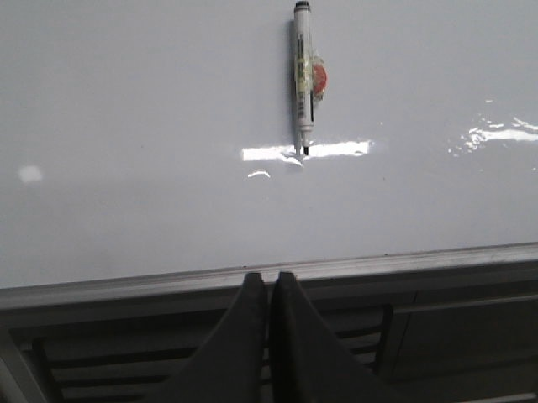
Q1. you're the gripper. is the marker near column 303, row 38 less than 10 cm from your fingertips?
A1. nope

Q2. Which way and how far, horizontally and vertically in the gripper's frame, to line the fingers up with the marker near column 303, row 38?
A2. right 3.4 cm and up 6.5 cm

